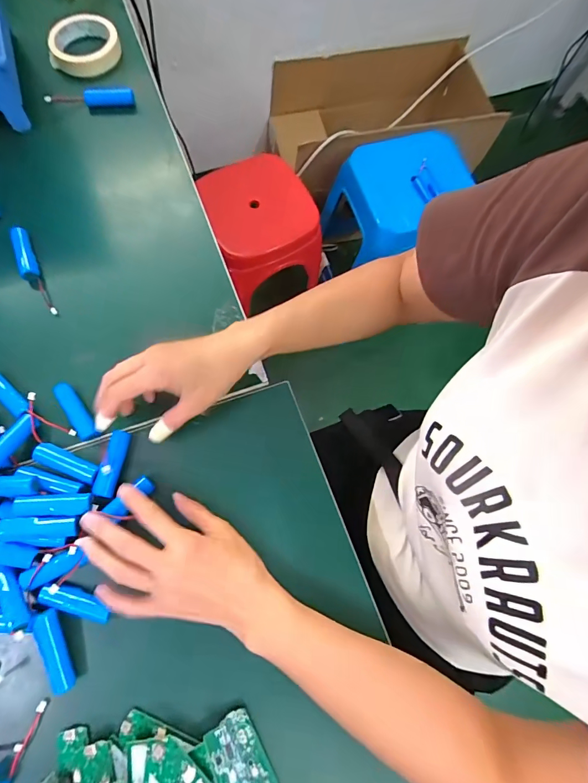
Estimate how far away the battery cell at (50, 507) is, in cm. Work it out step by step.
Endpoints: (10, 507), (91, 504)
Actual span ≈ 7.7 cm
Span in pixels = √((91 − 10)² + (507 − 504)²) = 81 px
Focal length ≈ 380 px
Depth = focal length × actual span / span in pixels = 380 × 7.7 / 81 = 36.1 cm
